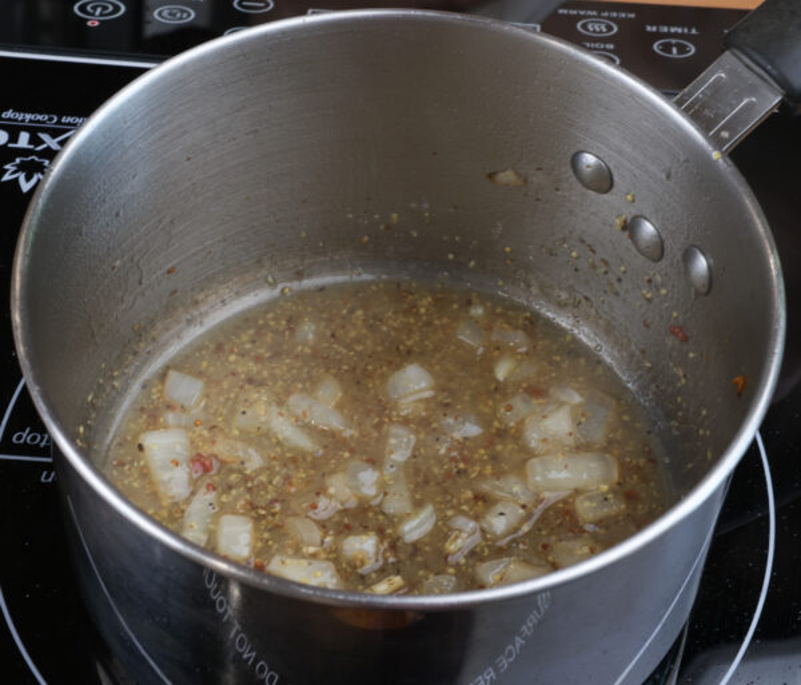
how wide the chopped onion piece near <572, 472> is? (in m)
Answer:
0.010 m
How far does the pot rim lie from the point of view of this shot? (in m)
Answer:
0.323 m
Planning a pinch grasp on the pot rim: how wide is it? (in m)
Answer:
0.155 m
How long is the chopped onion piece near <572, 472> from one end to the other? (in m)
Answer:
0.024 m
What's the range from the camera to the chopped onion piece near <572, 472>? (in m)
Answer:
0.451 m
